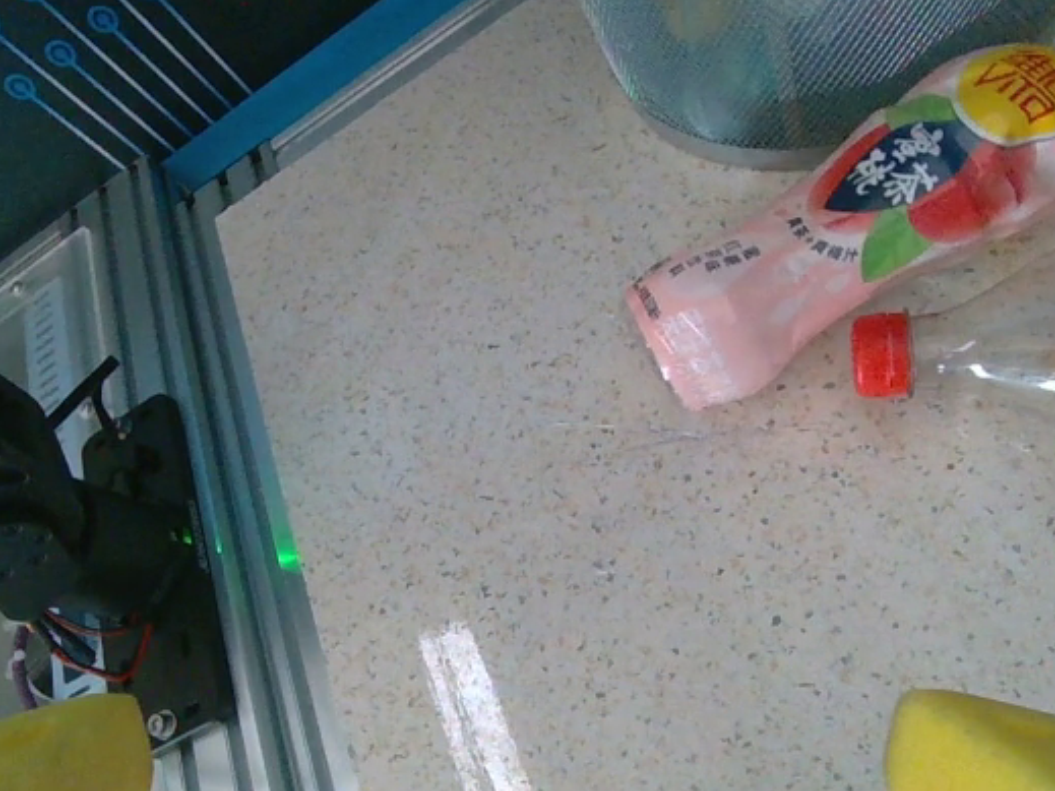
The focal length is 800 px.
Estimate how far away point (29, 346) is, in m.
0.558
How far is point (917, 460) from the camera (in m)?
0.298
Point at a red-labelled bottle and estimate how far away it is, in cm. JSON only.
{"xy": [1053, 342], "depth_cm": 25.0}
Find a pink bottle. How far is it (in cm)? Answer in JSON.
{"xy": [995, 139], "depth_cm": 26.3}
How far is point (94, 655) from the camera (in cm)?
42.8
